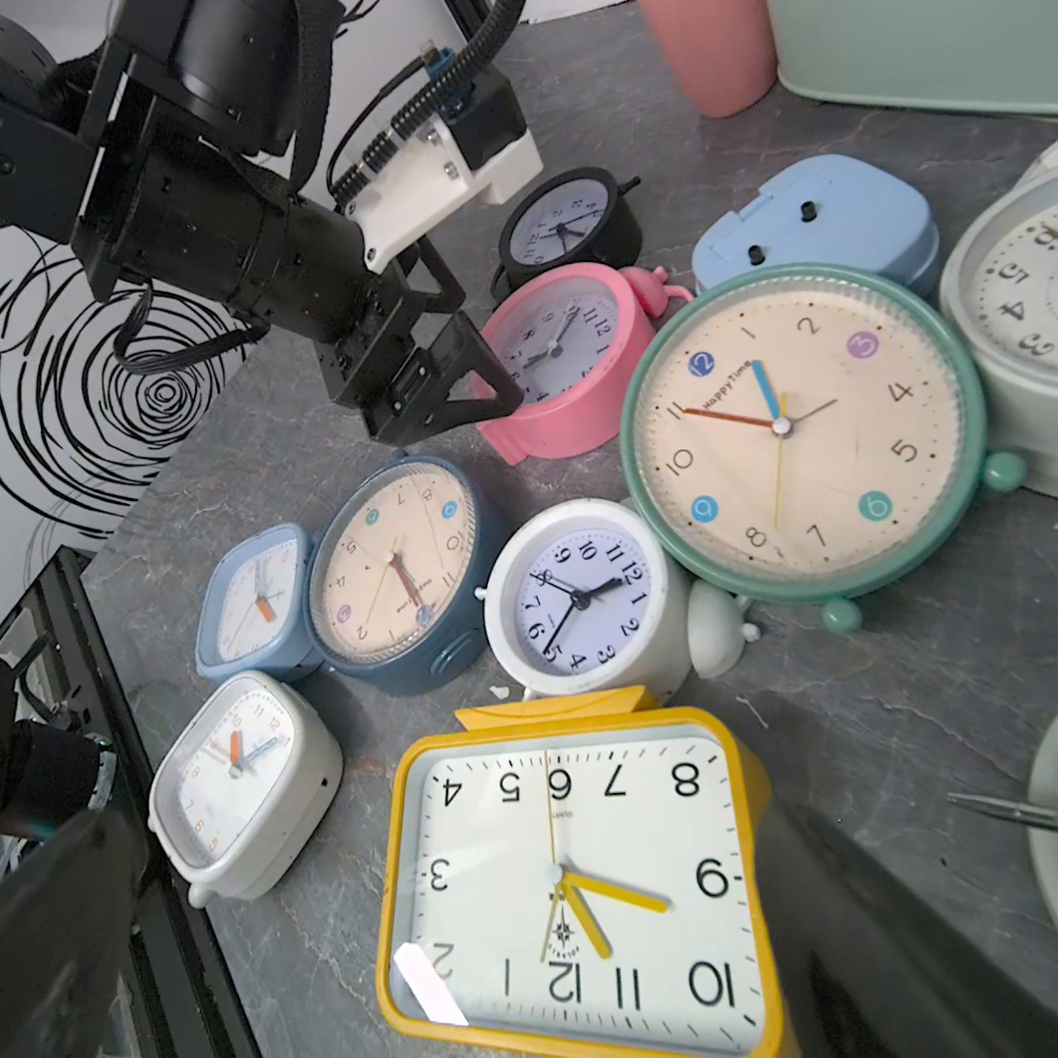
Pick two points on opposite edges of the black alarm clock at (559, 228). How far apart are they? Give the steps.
True span ≈ 9.0 cm
Endpoints: (499, 245), (630, 209)
Apparent span = √((630 − 499)² + (245 − 209)²) = 136 px
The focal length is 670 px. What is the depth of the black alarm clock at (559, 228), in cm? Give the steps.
Distance = focal length × true span / apparent span = 670 × 9.0 / 136 = 44.3 cm
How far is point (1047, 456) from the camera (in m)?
0.228
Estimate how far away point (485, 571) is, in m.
0.340
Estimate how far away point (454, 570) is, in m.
0.348
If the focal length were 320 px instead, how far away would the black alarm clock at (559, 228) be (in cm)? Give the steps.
Distance = focal length × true span / apparent span = 320 × 9.0 / 136 = 21.2 cm
